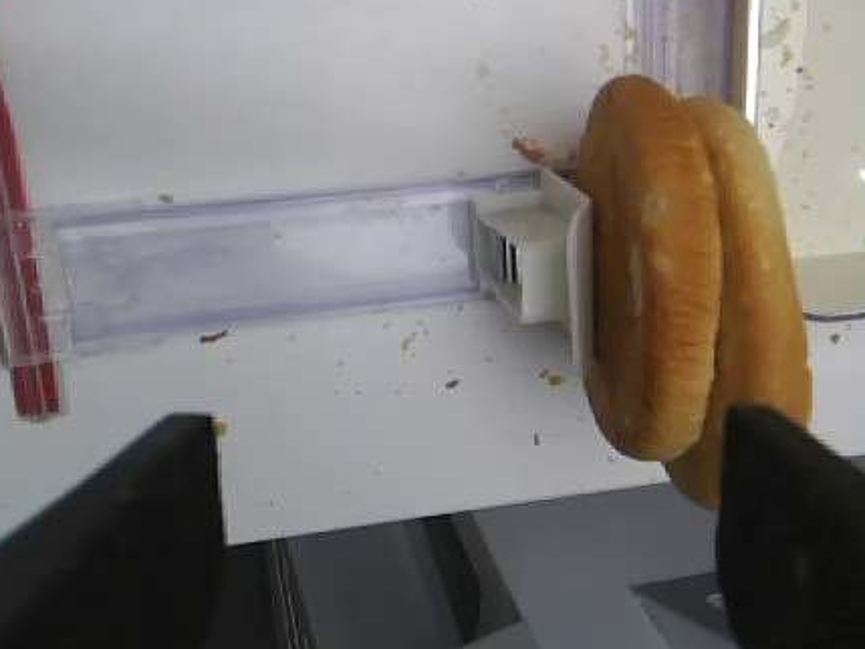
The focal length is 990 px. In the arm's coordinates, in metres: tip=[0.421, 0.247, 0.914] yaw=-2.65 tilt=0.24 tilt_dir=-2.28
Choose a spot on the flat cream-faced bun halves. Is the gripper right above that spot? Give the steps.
Flat cream-faced bun halves: pixel (688, 291)
Going straight down, the gripper lands at: (337, 207)
Offset right in the picture ≈ 0.056 m
Offset up in the picture ≈ 0.002 m
Picture right, in the arm's axes = (cos(yaw), sin(yaw)) = (cos(-2.65), sin(-2.65)) = (-0.882, -0.472)
Picture up, in the arm's axes = (-sin(yaw), cos(yaw)) = (0.472, -0.882)
Move = offset right * picture right + offset up * picture up = 0.056 * (-0.882, -0.472) + 0.002 * (0.472, -0.882) = (-0.048, -0.028) m
Goal = tip + move = (0.421, 0.247) + (-0.048, -0.028) = (0.373, 0.219) m
Length of the move = sqrt((-0.048)^2 + (-0.028)^2) = 0.056 m
Lined up (within 0.02 m)? 0.056 >= 0.02, so no
